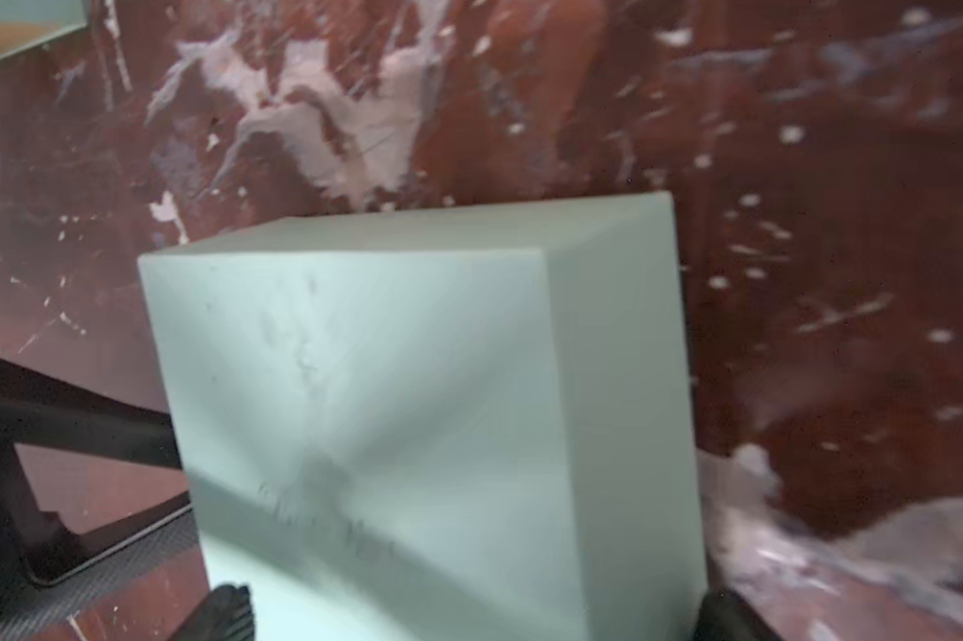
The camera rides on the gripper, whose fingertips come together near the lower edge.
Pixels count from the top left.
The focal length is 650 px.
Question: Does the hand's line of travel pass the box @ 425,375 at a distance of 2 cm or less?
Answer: no

